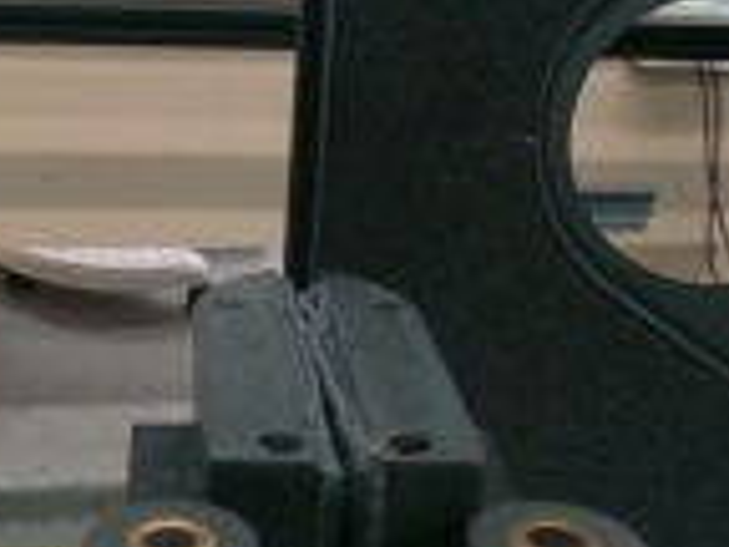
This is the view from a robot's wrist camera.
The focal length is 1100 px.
Operator: What depth does the camera see point [53, 529] at?
a. 1.40 m
b. 2.68 m
Robot: a.
Operator: What is the depth value of point [549, 73]?
a. 0.15 m
b. 0.27 m
Robot: a.
Operator: How far is point [539, 124] from me, looking through this camera?
a. 0.15 m
b. 0.08 m
Robot: a.
